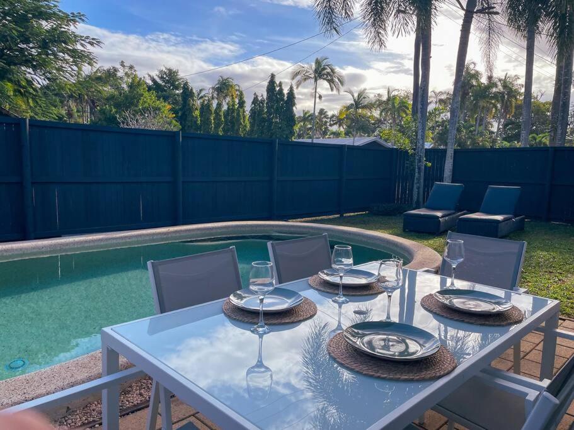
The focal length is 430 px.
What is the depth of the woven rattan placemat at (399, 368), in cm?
125.3
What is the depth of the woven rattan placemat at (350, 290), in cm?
206.2
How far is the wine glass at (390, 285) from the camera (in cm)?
163.8
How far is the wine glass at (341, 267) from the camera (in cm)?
190.2
